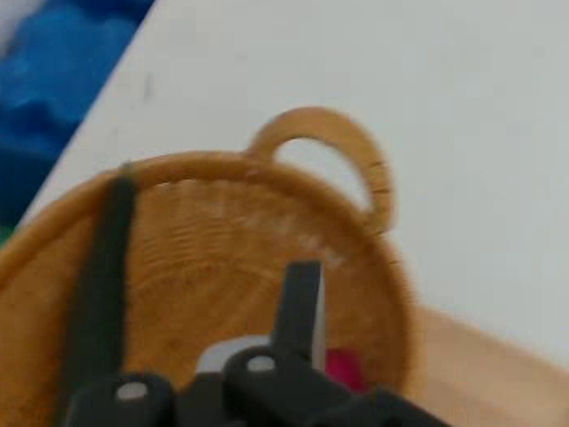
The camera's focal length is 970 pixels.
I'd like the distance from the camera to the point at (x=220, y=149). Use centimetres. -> 75.7 cm
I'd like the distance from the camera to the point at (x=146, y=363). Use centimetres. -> 64.9 cm
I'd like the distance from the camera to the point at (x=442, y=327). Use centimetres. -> 67.2 cm
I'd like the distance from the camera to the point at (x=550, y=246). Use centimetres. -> 71.1 cm
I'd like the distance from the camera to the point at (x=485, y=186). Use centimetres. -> 74.0 cm
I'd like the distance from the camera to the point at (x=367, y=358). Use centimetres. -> 63.0 cm
